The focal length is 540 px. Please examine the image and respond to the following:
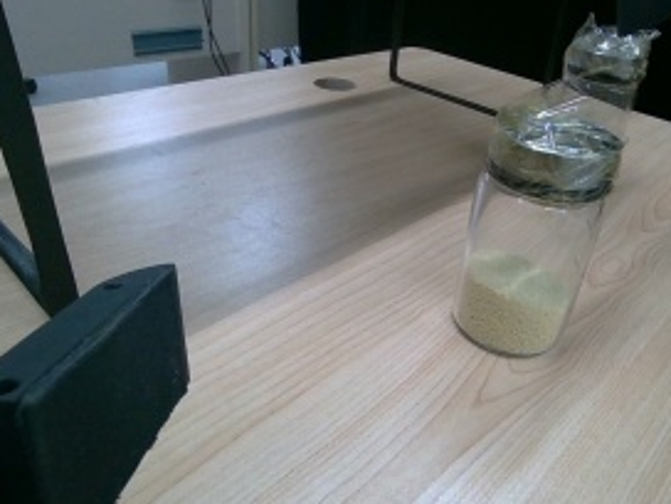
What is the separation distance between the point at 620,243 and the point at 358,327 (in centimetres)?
24.8

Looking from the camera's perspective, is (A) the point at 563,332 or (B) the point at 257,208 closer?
(A) the point at 563,332

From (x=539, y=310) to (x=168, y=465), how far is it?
0.203 metres

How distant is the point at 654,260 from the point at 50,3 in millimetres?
1477

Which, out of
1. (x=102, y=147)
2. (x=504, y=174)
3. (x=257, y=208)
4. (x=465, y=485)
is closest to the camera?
(x=465, y=485)

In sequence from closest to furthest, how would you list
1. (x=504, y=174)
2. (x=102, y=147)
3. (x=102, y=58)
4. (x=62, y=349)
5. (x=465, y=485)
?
(x=62, y=349), (x=465, y=485), (x=504, y=174), (x=102, y=147), (x=102, y=58)

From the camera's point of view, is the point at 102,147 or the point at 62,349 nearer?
the point at 62,349

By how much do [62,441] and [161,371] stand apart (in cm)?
2.3

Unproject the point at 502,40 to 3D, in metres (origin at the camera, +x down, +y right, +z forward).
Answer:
(-0.539, 0.426, 1.334)

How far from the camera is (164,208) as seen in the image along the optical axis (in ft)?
1.401

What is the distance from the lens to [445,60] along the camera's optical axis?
0.924m

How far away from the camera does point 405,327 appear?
1.052 feet

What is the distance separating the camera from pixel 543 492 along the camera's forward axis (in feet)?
0.751

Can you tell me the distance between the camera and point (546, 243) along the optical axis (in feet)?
0.914

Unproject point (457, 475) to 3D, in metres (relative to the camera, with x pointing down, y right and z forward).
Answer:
(0.100, 0.055, 0.236)

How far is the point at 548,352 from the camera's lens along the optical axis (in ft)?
1.011

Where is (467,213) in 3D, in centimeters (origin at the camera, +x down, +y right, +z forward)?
(-3.3, 11.3, 44.8)

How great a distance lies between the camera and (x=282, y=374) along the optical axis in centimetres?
28.4

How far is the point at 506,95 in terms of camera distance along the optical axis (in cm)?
76.2

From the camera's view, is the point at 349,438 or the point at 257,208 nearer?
the point at 349,438

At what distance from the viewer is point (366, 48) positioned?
1.580 metres

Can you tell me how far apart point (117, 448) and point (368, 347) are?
0.236 meters

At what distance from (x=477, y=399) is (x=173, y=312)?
0.725 ft
